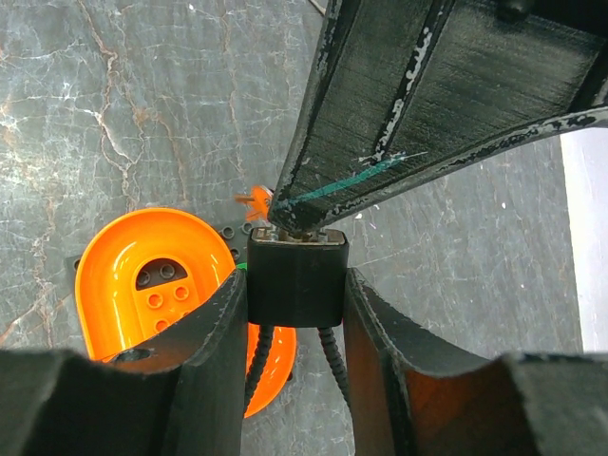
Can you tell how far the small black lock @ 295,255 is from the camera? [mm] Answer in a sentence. That's 132 millimetres.
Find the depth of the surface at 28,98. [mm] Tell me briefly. Approximately 254 millimetres.
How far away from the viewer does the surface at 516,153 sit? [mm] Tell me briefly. About 528 millimetres from the camera.
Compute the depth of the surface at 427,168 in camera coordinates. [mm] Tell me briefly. About 105 millimetres from the camera.
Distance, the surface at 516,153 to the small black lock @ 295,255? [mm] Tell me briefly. Looks like 494 millimetres.
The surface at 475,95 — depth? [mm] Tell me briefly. Maybe 97 millimetres.
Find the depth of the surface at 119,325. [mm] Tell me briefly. Maybe 233 millimetres.
